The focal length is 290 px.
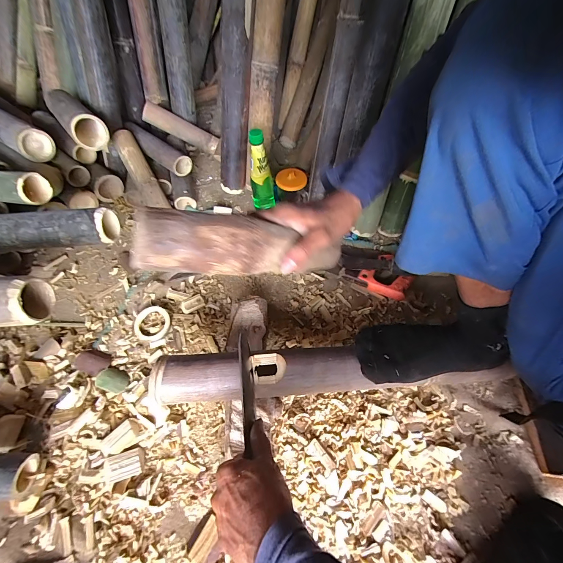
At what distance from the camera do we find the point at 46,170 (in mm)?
670

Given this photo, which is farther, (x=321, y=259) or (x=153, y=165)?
(x=153, y=165)

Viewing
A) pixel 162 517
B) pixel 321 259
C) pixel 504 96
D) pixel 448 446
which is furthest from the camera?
pixel 448 446

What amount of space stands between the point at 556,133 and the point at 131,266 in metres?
0.741

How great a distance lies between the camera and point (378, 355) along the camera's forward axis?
1.439 ft

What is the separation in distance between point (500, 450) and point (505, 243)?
41.5 centimetres

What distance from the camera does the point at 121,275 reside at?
0.670 meters

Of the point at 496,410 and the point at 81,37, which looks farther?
the point at 81,37

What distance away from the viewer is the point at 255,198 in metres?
0.764

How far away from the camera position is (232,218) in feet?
1.040

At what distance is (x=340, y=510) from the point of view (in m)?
0.428

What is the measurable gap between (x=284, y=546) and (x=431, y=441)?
334 millimetres

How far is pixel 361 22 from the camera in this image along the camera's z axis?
1.757ft

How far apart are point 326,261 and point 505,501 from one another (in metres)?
0.451

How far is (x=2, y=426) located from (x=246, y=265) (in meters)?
0.534

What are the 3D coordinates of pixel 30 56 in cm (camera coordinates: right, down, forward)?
(-85.7, -76.8, 97.7)

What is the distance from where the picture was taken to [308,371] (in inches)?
17.55

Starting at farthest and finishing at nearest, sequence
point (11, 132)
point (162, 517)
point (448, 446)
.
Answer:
point (11, 132) > point (448, 446) > point (162, 517)

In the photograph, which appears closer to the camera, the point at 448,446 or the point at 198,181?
the point at 448,446

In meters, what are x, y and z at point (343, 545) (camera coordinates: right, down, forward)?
(0.088, 0.375, 0.407)

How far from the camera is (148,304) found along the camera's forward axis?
61.8 cm

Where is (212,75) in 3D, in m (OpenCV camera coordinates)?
(-0.265, -0.797, 1.106)

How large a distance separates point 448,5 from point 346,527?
32.42 inches
